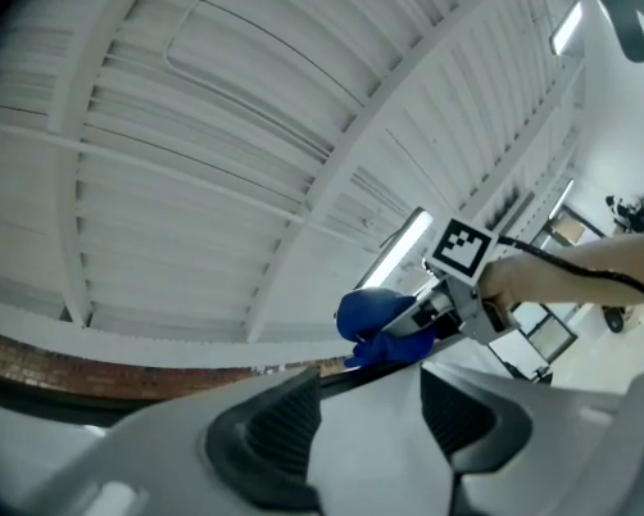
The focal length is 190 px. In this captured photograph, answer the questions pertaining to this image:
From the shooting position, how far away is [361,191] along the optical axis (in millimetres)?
1379

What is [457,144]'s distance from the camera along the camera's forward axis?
1.297 m

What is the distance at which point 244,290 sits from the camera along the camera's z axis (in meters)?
1.592

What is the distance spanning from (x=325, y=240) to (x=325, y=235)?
51 millimetres

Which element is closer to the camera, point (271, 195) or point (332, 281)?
point (271, 195)

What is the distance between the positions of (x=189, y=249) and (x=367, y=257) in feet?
4.842

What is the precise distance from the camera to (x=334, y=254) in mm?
1690

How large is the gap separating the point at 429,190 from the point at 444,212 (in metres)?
0.450

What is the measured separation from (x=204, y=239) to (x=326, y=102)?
1.101m

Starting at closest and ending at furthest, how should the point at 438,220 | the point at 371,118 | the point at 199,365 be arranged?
the point at 371,118 < the point at 199,365 < the point at 438,220

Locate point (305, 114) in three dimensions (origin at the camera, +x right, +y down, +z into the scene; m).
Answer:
(-0.116, -0.795, 0.976)

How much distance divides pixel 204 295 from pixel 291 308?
2.690 ft

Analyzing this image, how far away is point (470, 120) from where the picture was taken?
45.43 inches

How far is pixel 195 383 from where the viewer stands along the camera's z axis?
118.5 cm

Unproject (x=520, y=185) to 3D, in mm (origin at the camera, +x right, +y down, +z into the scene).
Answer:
(2706, -1121, 1796)

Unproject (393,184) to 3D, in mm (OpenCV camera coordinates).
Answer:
(540, -592, 1414)

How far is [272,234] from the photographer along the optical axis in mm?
1375

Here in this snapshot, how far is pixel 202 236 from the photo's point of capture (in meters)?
1.205

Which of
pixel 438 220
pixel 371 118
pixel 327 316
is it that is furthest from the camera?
pixel 327 316

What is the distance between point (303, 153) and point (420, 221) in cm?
84.5

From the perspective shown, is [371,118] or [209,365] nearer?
[371,118]

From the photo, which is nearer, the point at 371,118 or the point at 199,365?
the point at 371,118

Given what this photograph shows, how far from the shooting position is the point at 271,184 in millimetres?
1169
